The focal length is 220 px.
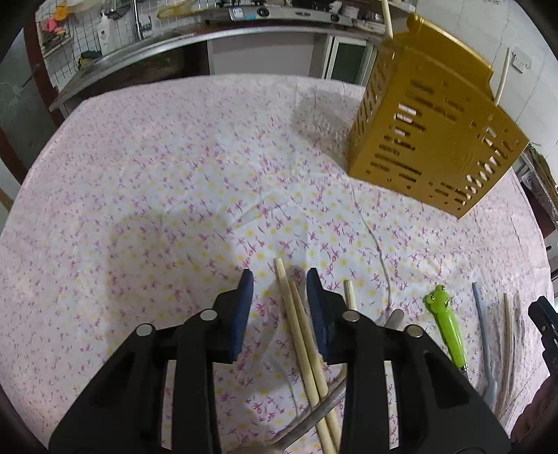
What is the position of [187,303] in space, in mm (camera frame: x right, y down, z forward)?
(-57, 51, 121)

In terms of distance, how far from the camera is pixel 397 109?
0.121 metres

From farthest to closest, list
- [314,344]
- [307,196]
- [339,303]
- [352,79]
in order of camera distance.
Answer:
[352,79], [307,196], [314,344], [339,303]

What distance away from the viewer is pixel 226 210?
0.156 meters

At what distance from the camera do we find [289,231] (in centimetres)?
15.3

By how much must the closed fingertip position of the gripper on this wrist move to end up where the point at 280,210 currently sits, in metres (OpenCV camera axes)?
(0.002, -0.044, 0.030)

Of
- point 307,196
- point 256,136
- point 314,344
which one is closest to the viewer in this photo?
point 314,344

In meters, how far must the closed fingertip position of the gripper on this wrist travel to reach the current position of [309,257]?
0.028

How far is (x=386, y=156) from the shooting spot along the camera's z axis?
159 mm

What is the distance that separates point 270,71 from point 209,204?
984mm

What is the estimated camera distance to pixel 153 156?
17.8cm

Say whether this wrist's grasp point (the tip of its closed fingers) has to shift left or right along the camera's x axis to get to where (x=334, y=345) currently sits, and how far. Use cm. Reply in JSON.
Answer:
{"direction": "right", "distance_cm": 1.9}

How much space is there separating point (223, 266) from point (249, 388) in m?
0.081

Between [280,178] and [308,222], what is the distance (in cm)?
4.6

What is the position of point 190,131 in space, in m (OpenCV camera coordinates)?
(-0.093, -0.096, 0.198)

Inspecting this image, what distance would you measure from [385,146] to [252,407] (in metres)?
0.210

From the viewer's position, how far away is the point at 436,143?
5.11 inches

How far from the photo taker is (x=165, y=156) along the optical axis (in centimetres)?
17.8

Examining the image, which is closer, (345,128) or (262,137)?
(262,137)

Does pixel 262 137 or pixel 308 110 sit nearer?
pixel 262 137

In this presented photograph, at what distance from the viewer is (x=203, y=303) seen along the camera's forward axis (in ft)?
0.401

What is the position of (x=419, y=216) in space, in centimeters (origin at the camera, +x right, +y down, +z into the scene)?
(13.5, -0.6, 17.5)

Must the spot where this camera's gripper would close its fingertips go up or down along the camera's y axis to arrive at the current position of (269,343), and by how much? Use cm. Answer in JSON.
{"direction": "down", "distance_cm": 3.8}

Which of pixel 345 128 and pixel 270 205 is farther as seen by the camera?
pixel 345 128

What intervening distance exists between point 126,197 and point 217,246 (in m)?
0.099

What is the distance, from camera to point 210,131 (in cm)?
19.9

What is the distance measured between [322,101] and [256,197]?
0.182m
